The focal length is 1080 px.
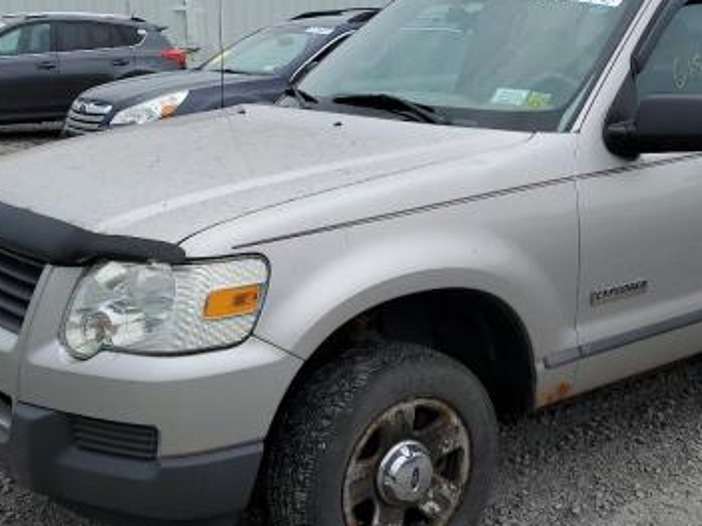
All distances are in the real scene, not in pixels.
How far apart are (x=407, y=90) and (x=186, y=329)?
1538 millimetres

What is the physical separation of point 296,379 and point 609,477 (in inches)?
59.8

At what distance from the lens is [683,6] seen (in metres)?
3.72

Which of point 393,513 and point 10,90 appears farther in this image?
point 10,90

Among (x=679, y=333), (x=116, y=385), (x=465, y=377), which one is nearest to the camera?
(x=116, y=385)

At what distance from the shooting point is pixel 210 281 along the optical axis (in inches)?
104

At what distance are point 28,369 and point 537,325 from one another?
1463 mm

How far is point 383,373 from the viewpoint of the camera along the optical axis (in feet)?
9.54

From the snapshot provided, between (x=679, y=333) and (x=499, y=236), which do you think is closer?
(x=499, y=236)

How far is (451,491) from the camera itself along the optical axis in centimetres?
319

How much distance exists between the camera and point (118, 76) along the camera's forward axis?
14.7m

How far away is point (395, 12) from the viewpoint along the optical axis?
4.44 metres

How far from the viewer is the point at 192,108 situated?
928 centimetres

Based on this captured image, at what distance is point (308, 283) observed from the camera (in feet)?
9.09

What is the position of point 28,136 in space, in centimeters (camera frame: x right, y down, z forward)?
(-437, -172, 1511)

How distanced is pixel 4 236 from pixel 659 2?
7.34 feet

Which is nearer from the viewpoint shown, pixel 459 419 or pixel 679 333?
pixel 459 419

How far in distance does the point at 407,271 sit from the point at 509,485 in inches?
50.1

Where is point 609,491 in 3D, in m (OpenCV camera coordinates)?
(0.92, 0.82, 3.77)

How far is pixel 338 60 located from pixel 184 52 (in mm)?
11382

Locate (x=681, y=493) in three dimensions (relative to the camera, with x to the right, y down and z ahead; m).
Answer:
(1.18, 0.82, 3.74)

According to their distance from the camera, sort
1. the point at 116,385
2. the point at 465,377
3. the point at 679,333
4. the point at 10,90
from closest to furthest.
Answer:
the point at 116,385
the point at 465,377
the point at 679,333
the point at 10,90

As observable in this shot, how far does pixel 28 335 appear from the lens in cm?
279
